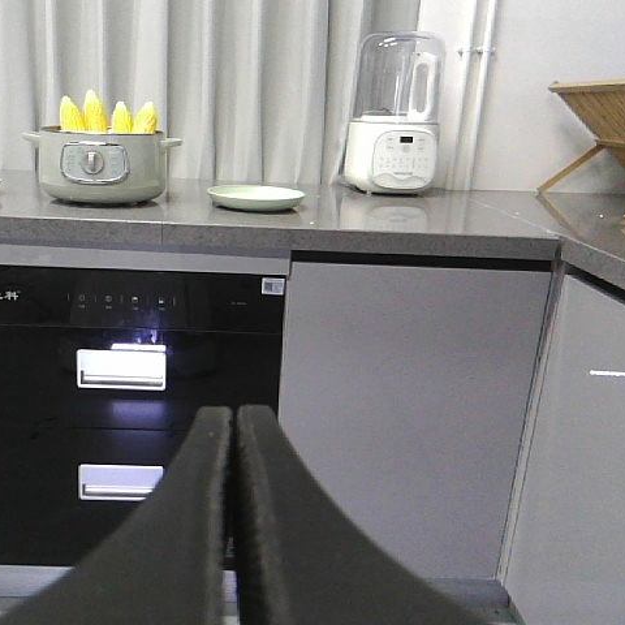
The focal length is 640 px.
the way the pot seen at (90, 168) has to move sideways to be horizontally centred in the shot: right.
Moving the wooden rack seen at (615, 107) over to the white blender-like appliance seen at (395, 129) requires a horizontal shift in the frame to the left.
Horizontal move in the image needed to bring the wooden rack seen at (615, 107) to the corn seen at (146, 123): left.
